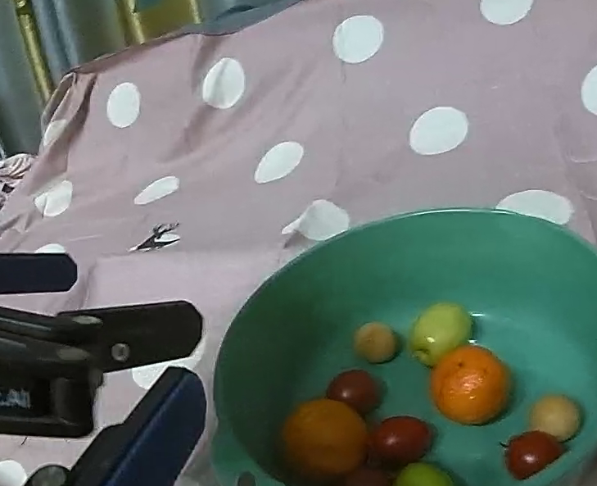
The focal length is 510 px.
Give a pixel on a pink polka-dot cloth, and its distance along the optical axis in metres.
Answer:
[582,152], 0.435 metres

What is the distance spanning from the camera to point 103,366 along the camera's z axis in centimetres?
12.6

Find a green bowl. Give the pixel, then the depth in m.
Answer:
[418, 222], 0.308 m

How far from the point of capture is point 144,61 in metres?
0.74

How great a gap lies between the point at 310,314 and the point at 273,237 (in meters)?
0.17

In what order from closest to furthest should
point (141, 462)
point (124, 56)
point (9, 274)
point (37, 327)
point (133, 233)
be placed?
point (141, 462) < point (37, 327) < point (9, 274) < point (133, 233) < point (124, 56)

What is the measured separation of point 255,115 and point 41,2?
79.5 cm

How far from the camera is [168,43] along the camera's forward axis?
28.25 inches

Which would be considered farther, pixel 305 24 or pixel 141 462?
pixel 305 24

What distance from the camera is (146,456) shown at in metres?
0.09

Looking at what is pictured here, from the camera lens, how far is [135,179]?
744mm

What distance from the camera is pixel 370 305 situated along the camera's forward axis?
32.8cm

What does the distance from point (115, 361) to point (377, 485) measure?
0.15 meters

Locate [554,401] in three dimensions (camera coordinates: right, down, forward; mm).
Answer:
(125, 82, 220)

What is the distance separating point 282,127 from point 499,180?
30.8 centimetres

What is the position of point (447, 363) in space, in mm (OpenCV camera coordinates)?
(76, 64, 251)

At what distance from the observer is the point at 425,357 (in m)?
0.28

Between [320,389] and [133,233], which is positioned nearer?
[320,389]

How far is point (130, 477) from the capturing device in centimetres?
8.2
